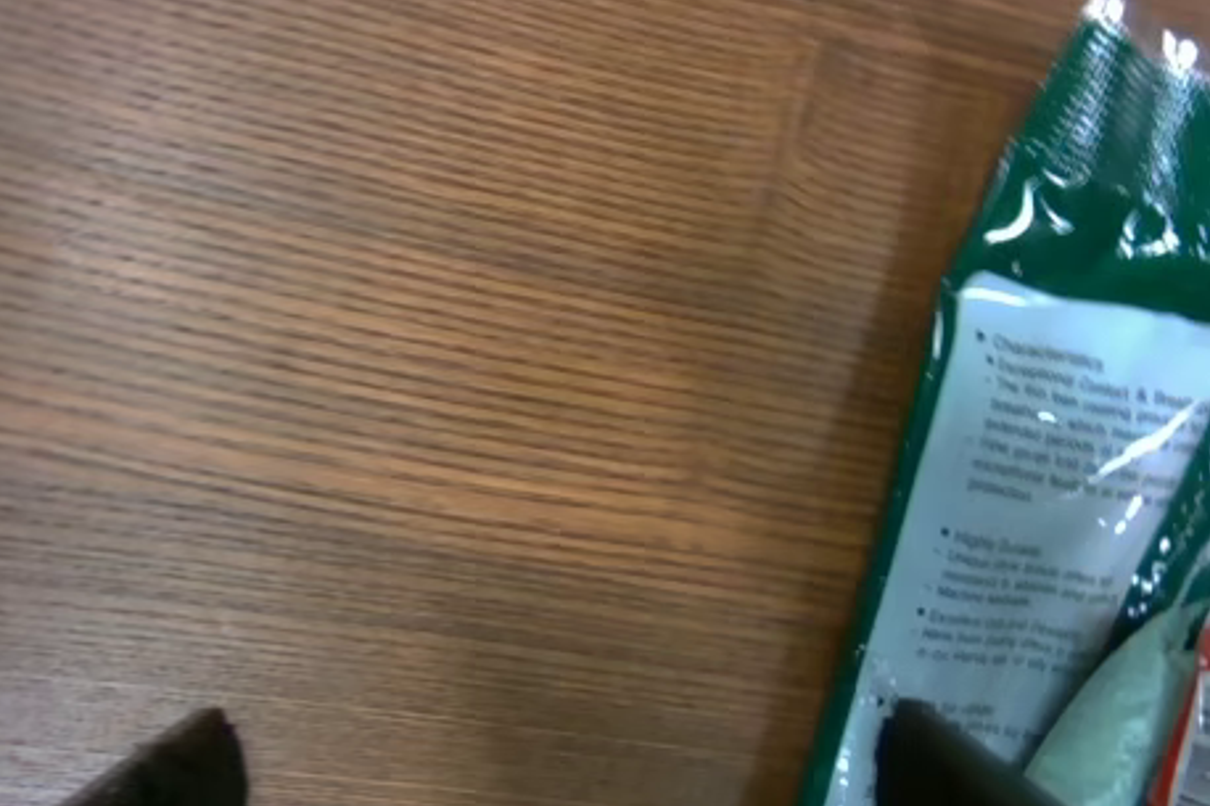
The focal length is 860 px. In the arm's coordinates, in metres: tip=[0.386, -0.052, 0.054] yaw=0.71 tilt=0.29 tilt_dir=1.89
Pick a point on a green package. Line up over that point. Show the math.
Green package: at (1174, 202)
Where the gripper would land: (517, 572)
Offset right in the image ≈ 0.115 m
Offset up in the image ≈ 0.068 m
Image right, in the arm's axes = (cos(yaw), sin(yaw)) = (cos(0.71), sin(0.71)) = (0.758, 0.652)
Image up, in the arm's axes = (-sin(yaw), cos(yaw)) = (-0.652, 0.758)
Move = offset right × image right + offset up × image up = 0.115 × (0.758, 0.652) + 0.068 × (-0.652, 0.758) = (0.043, 0.127) m
New position = tip + move = (0.386, -0.052) + (0.043, 0.127) = (0.429, 0.075) m
Length of the move = √(0.043² + 0.127²) = 0.134 m
Already lined up (within 0.02 m)? 0.134 ≥ 0.02, so no
